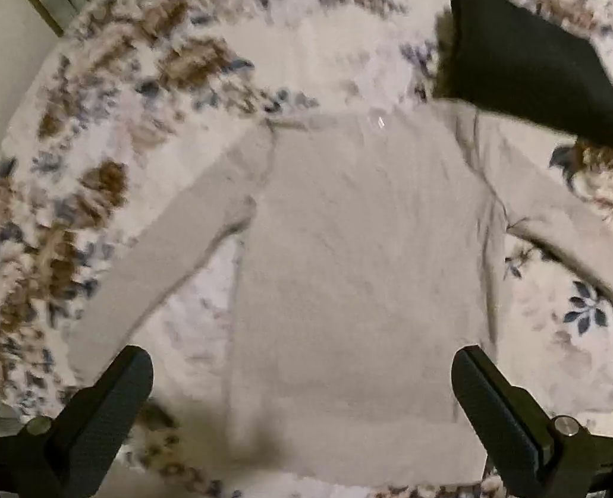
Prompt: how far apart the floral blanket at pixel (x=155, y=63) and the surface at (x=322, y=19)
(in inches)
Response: 13.1

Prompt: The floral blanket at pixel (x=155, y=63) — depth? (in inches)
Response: 23.7

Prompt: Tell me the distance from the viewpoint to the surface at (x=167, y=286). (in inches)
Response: 17.3

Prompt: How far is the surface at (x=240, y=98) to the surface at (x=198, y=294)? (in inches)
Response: 11.9

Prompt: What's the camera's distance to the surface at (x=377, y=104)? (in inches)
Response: 18.5

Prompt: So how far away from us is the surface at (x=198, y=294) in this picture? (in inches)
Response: 17.3

